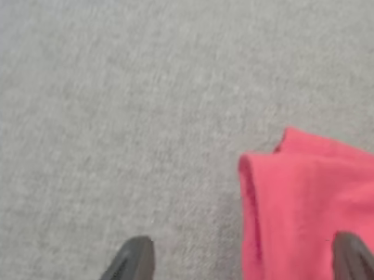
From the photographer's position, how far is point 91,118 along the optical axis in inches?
6.28

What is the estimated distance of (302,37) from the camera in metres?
0.214

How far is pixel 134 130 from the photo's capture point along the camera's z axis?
0.159 m

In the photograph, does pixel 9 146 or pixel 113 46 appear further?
pixel 113 46

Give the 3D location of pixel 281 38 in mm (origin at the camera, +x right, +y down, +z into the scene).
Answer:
(43, -45, 209)

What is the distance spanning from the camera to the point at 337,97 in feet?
0.609

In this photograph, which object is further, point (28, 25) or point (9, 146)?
point (28, 25)

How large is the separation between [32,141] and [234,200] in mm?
66

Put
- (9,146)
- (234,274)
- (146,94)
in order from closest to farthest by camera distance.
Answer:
1. (234,274)
2. (9,146)
3. (146,94)

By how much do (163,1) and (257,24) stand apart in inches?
1.72

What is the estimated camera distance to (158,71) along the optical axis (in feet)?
0.594

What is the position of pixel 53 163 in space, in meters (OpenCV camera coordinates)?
(-0.041, 0.008, 0.145)

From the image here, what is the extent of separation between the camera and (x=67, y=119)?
0.158 m

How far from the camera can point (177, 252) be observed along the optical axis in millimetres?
129

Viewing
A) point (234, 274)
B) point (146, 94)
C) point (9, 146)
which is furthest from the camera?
point (146, 94)

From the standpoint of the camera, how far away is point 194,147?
0.513 feet

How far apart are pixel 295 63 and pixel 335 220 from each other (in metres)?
0.095

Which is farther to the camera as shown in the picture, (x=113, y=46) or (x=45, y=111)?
(x=113, y=46)

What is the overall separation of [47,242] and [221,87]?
88mm

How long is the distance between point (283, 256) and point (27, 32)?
5.26 inches

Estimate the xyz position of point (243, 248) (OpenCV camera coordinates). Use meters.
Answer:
(0.015, 0.030, 0.121)

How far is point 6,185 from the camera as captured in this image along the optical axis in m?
0.138

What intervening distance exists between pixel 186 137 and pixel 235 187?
0.084 ft
